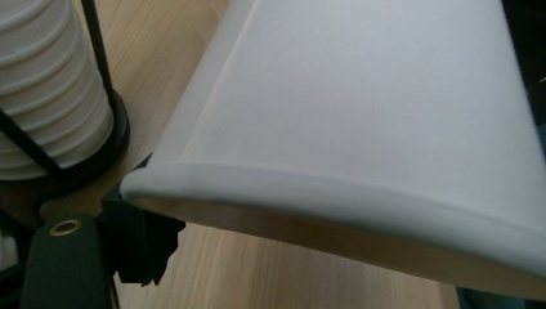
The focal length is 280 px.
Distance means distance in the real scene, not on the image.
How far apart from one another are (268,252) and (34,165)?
15.1 cm

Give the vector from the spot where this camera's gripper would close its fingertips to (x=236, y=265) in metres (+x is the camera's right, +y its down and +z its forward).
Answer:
(-0.034, 0.065, 0.069)

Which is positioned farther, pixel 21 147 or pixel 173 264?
pixel 173 264

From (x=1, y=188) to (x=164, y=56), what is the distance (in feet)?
0.54

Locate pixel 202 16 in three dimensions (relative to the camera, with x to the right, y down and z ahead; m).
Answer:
(-0.079, -0.155, 0.311)

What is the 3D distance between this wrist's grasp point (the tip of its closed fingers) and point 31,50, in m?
0.12

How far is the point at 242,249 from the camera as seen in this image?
0.19 meters

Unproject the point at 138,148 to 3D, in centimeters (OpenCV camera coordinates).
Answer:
(-10.1, -0.5, 21.0)

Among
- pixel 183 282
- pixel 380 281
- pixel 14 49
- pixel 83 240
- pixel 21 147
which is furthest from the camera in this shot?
pixel 380 281

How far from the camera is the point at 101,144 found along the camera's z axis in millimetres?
189

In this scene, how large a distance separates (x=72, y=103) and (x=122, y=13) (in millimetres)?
182

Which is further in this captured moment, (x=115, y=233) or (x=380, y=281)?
(x=380, y=281)

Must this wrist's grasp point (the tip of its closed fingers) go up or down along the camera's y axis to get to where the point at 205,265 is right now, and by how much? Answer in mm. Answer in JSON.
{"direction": "down", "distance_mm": 63}

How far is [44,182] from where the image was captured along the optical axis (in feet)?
0.56

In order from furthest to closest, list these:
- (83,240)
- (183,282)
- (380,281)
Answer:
(380,281), (183,282), (83,240)

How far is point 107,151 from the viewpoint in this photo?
0.628 ft

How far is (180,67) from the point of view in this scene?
26.3 centimetres

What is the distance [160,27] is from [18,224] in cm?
21.7

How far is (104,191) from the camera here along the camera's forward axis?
18.7 centimetres

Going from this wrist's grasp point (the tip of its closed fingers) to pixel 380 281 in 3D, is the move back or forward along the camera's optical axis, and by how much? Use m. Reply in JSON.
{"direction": "forward", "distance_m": 0.085}

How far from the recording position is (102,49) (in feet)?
0.57

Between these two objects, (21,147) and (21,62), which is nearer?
(21,62)

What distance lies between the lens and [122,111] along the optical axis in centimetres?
21.2

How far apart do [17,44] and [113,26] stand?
0.612ft

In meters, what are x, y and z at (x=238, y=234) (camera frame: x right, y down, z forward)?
(-0.024, 0.055, 0.193)

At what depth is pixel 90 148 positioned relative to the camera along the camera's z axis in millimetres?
181

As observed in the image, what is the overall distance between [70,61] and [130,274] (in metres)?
0.12
